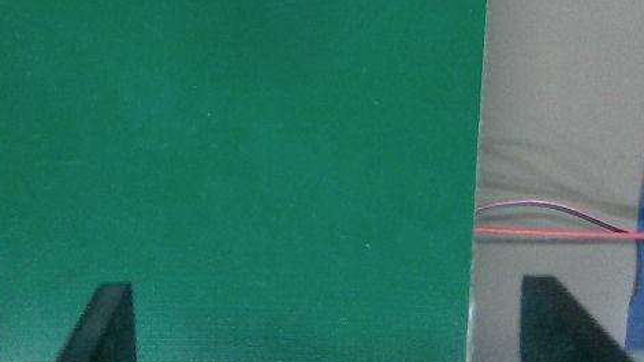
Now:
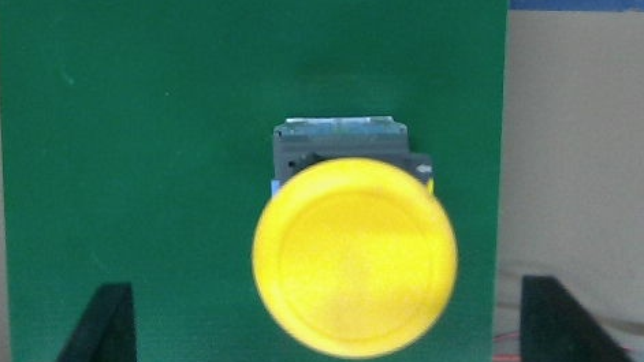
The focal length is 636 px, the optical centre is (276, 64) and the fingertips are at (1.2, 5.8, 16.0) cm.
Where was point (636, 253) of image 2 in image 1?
[625, 133]
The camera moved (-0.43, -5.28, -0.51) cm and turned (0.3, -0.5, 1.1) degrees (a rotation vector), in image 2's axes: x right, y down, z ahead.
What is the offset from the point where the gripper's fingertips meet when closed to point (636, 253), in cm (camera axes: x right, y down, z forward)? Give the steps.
Same point in image 1: (625, 133)
Lens distortion: small
With the camera's turn undone = (625, 133) rotated by (-0.3, 0.5, -1.1) degrees = (634, 130)
Parallax in y = 130 - 253 = -123 px
Pixels from centre = 130 - 64 = 66 px
Depth = (focal length * move down - pixels from centre * move ahead) / parallax = (636 * (-5.28) - 66 * (-0.51)) / (-123) = (-3358.08 - (-33.66)) / (-123) = -3324.42 / (-123) = 27.0 cm
Right of the camera = (x - centre x) * depth / focal length = (636 - 276) * 27.0 / 636 = 15.3 cm
Down from the camera = (y - centre y) * depth / focal length = (253 - 64) * 27.0 / 636 = 8.0 cm
Offset = (right, down, depth) - fingertips = (15.3, 8.0, 27.0) - (1.2, 5.8, 16.0) = (14.1, 2.2, 11.0) cm
Would the fingertips close on that exact spot? no
